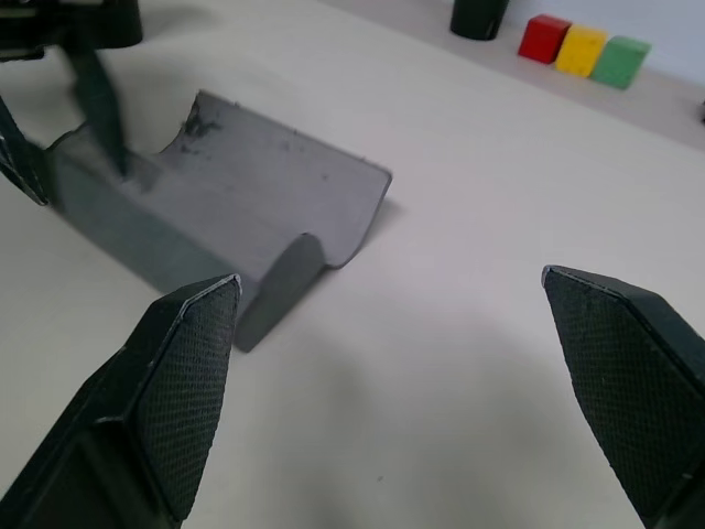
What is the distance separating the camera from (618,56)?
46.3cm

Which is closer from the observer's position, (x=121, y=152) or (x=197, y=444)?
(x=197, y=444)

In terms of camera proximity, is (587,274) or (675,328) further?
(587,274)

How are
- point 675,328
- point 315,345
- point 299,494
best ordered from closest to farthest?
point 675,328
point 299,494
point 315,345

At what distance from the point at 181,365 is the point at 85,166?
0.583 feet

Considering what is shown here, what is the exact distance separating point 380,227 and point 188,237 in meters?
0.10

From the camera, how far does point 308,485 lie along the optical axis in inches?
5.50

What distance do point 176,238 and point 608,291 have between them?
0.525 feet

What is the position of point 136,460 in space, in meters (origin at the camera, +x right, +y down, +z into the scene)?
(-0.029, 0.027, 0.058)

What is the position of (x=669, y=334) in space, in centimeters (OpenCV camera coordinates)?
(4.9, 1.1, 6.5)

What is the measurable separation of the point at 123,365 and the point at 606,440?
8.2 centimetres

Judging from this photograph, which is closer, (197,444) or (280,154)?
(197,444)

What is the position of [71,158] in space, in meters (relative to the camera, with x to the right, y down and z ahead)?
(-0.132, -0.050, 0.205)

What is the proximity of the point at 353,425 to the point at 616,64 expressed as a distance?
0.51 m

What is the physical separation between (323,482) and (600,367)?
0.10 metres

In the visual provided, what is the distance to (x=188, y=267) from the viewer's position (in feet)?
0.61

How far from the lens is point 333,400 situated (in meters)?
0.17

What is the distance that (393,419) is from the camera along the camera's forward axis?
0.16 m

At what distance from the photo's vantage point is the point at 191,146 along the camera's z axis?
264 millimetres

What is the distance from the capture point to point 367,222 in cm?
22.6

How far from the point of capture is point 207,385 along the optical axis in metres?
0.08

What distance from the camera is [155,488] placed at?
0.203 feet

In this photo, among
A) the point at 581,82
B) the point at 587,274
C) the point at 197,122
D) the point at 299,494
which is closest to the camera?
the point at 587,274
